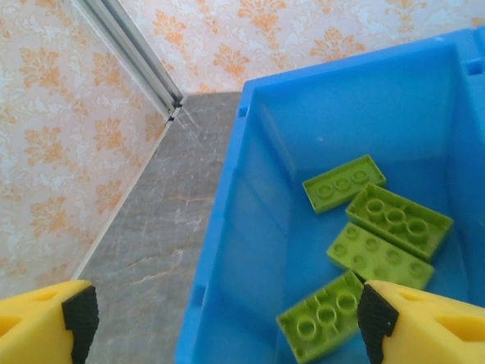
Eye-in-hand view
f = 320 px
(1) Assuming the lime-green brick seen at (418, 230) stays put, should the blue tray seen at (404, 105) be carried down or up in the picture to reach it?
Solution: down
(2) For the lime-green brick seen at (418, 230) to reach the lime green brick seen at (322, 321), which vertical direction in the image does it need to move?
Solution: down
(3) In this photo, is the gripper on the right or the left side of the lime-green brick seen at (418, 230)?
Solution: left
